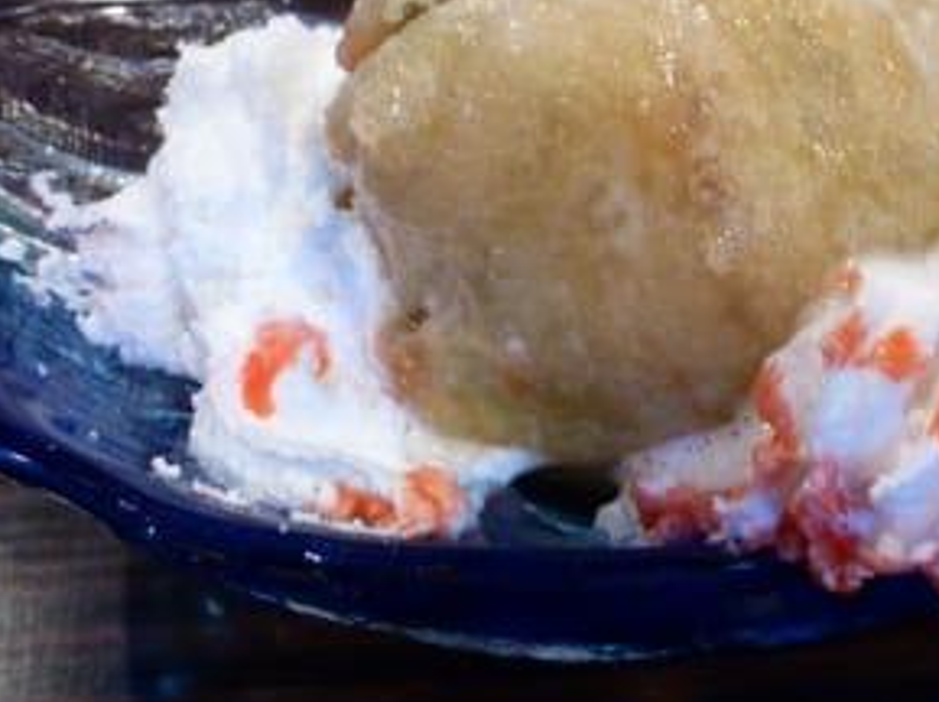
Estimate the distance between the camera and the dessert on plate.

The depth is 27.8 centimeters.

